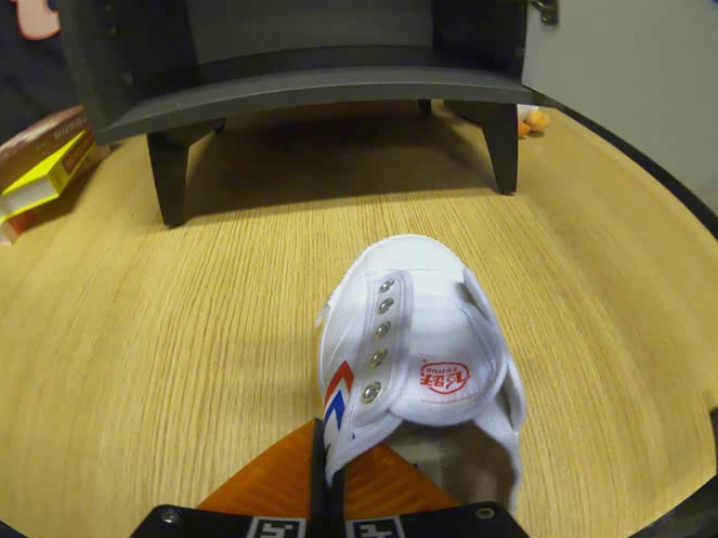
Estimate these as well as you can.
**Pick the farther one: the spot at [285, 512] or the spot at [323, 217].
A: the spot at [285, 512]
B: the spot at [323, 217]**
B

**Of the spot at [28, 240] and the spot at [539, 415], which is a longer way from the camera?
A: the spot at [28, 240]
B: the spot at [539, 415]**
A

**Do you think the spot at [295, 215] or the spot at [235, 149] is closer to the camera?
A: the spot at [235, 149]
B: the spot at [295, 215]**
B

**What is the true 3D distance from the spot at [323, 217] to the spot at [295, 215]?
A: 1.4 in
B: 1.0 in**
B

**the depth at the spot at [289, 208]?
A: 11.9 in
B: 20.9 in**
A

